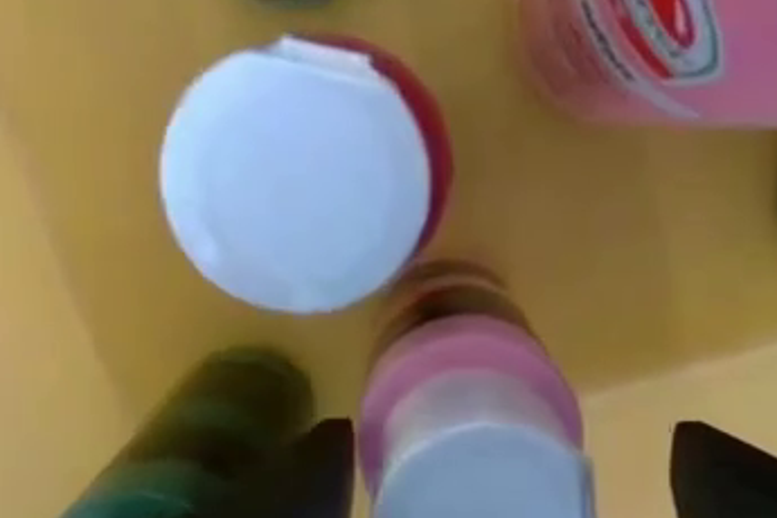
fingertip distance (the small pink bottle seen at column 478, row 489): 2.8 centimeters.
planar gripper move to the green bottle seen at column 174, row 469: 5.6 centimeters left, 0.8 centimeters down.
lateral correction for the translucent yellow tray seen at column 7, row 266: Left.
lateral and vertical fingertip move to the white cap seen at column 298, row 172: 2.6 centimeters left, 4.4 centimeters up.
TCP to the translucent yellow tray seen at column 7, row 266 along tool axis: 7.2 centimeters.
